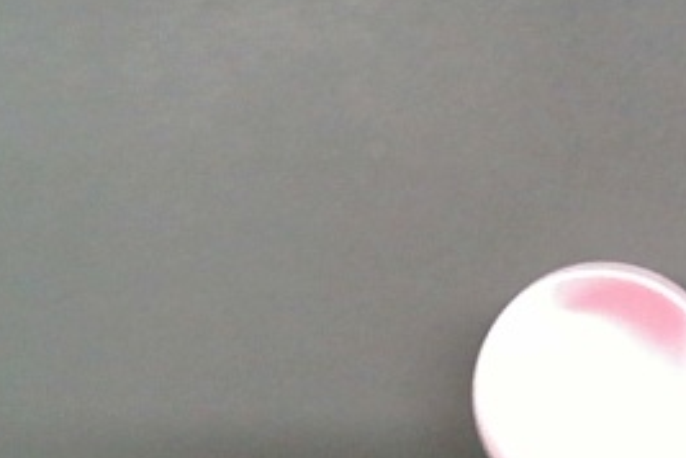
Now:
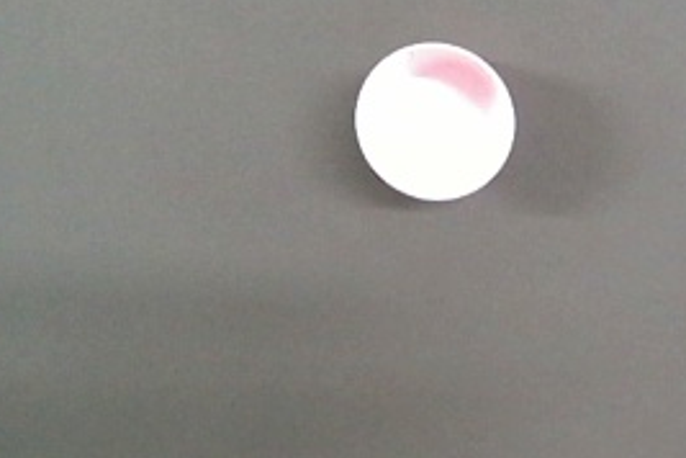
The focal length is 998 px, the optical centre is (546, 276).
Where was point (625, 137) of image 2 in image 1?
out of view
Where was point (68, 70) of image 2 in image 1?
[103, 330]
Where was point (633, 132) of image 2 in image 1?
out of view
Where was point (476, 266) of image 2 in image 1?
out of view
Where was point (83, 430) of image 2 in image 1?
out of view
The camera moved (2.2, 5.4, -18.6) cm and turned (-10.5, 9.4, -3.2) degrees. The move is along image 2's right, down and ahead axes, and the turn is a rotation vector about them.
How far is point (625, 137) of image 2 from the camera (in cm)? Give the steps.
Same point in image 1: out of view, so can't triangulate
Depth by eye ~ 57.2 cm
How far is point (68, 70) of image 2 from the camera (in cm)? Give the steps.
Same point in image 1: (103, 330)
Lens distortion: small
Corrected for the turn = (103, 330) rotated by (10.5, -9.4, 3.2) degrees = (-114, 110)
Disparity in x = -114 - 68 = -182 px
Pixels from centre = -114 - 546 = -660 px
Depth = (focal length * move right - pixels from centre * move ahead) / disparity = (998 * 2.2 - (-660) * (-18.6)) / (-182) = (2195.6 - 12276) / (-182) = -10080.4 / (-182) = 55.4 cm
